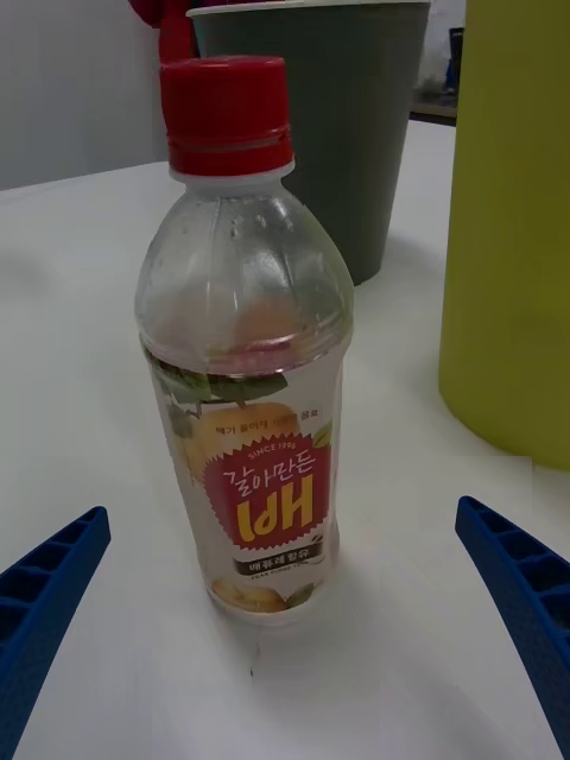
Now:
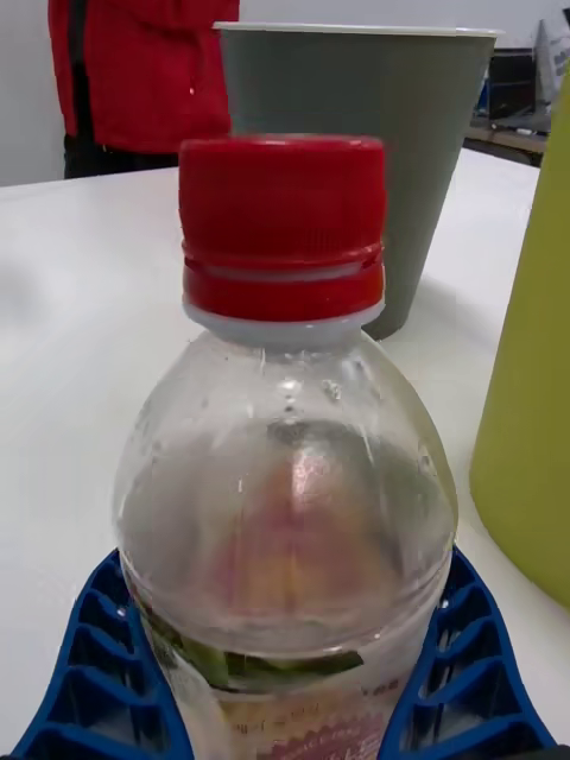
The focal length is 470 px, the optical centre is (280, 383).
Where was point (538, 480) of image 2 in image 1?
[482, 352]
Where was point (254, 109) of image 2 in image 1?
hidden
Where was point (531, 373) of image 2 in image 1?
[465, 262]
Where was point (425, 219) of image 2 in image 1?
[383, 169]
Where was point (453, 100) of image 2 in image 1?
[393, 60]
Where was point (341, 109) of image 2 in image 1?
[298, 75]
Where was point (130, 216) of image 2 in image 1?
[118, 207]
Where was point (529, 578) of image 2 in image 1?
[487, 444]
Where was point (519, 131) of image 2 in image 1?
hidden
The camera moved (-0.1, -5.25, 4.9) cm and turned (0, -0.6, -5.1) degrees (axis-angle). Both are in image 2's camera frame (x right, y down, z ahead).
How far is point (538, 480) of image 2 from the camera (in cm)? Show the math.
In image 1: (482, 352)
Lens distortion: small
With the camera's turn undone = (482, 352) rotated by (0, 0.6, 5.1) degrees = (490, 370)
Disparity in y = 370 − 480 = -110 px
Pixels from centre = 370 − 383 = -13 px
Depth = (focal length × move down − pixels from centre × move ahead) / disparity = (470 × (-5.25) − (-13) × 4.9) / (-110) = (-2467.5 − (-63.7)) / (-110) = -2403.8 / (-110) = 21.9 cm
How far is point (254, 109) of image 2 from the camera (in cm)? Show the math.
In image 1: hidden, so can't triangulate
Depth ≈ 30.9 cm
